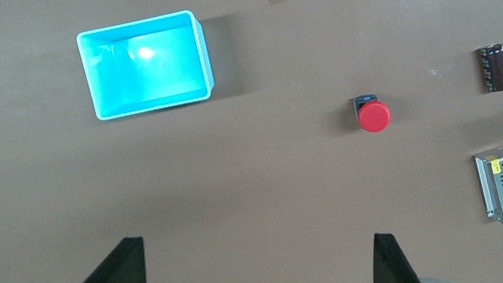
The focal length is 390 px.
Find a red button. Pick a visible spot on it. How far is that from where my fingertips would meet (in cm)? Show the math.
Where the fingertips would meet: at (261, 244), depth ≈ 16.4 cm
Red button: at (375, 115), depth ≈ 48.2 cm
Ahead = object depth - fingertip depth = 48.2 - 16.4 = 31.8 cm
Right of the fingertips ≈ 12.1 cm
Down from the fingertips ≈ -4.0 cm
Distance = sqrt(ahead^2 + right^2 + down^2) = sqrt(31.8^2 + 12.1^2 + (-4.0)^2) = 34.3 cm
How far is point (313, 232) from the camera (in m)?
0.571
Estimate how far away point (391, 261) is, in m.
0.126
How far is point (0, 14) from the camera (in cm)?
52.8
